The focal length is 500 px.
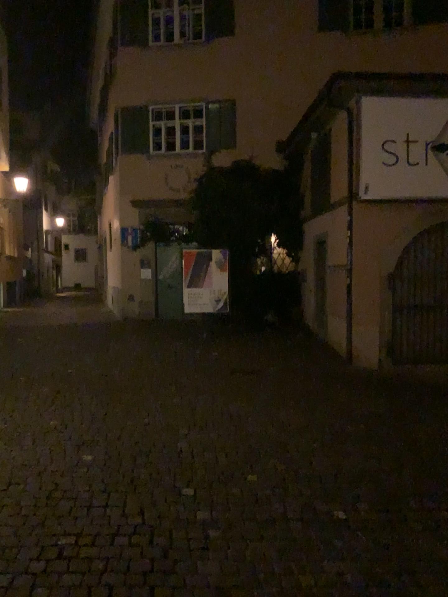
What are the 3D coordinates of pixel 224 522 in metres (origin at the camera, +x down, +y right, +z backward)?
(1.44, 0.01, -3.10)

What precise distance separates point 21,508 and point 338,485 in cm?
222

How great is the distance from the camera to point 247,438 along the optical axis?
4.58 meters

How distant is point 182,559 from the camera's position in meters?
2.68

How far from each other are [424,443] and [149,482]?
2632 millimetres

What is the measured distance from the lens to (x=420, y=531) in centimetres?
315

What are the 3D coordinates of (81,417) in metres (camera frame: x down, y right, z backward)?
(1.23, -1.38, -4.84)

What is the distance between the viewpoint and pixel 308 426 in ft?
16.3

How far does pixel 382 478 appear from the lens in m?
3.89

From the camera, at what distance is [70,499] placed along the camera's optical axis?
3.23 metres

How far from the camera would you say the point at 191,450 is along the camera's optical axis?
4.24 m

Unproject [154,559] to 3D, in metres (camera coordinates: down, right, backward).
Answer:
(1.43, -0.37, -2.65)

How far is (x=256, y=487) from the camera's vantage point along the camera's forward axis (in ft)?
11.8

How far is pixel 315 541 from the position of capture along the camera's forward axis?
116 inches
